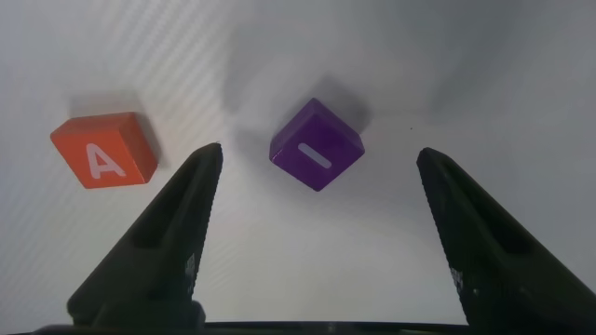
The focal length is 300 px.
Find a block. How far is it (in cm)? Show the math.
Pixel: (315, 149)
Opposite edges: (289, 123), (340, 173)
Apparent span = sqrt((340 - 289)^2 + (173 - 123)^2) = 71 px
True span ≈ 3.1 cm
Distance from the camera = focal length * true span / apparent span = 300 * 3.1 / 71 = 13.1 cm
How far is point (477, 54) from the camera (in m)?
0.118
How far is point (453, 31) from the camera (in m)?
0.112
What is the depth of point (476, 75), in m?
0.123
